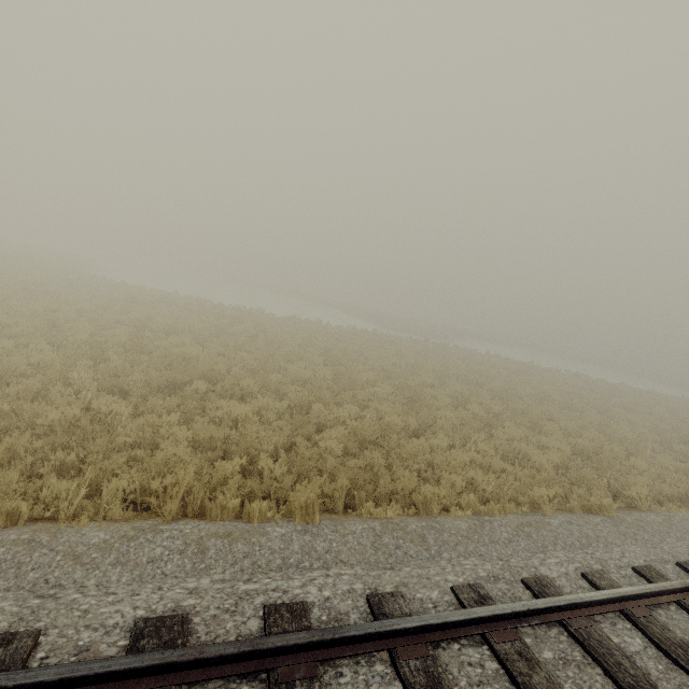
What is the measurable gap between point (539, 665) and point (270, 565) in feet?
9.35

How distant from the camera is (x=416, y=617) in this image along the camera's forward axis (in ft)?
10.8

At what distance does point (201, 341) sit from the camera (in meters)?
14.3

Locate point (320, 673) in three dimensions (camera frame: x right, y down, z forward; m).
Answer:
(-0.20, 2.69, 2.82)

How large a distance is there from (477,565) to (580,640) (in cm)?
118

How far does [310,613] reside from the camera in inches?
133

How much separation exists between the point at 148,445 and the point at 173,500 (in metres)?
2.31

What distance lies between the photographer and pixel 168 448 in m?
6.02

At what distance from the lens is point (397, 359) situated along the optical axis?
19.1 meters

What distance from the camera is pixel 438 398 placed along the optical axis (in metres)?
13.4

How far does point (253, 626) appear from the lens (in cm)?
313

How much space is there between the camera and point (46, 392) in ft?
24.3

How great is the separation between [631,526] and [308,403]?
7589mm

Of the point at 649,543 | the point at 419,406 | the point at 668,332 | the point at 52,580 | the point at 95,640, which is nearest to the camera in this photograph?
the point at 95,640

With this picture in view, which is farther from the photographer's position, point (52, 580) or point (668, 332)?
point (668, 332)

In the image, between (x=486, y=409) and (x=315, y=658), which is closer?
(x=315, y=658)

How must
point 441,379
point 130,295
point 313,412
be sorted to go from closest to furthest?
point 313,412 → point 441,379 → point 130,295

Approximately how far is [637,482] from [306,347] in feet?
43.4

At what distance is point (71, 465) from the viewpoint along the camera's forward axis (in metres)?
5.44

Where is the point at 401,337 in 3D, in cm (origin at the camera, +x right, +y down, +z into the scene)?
(484, -60, 2948)

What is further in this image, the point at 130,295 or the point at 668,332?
the point at 668,332

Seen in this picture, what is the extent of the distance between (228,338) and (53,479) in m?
11.0
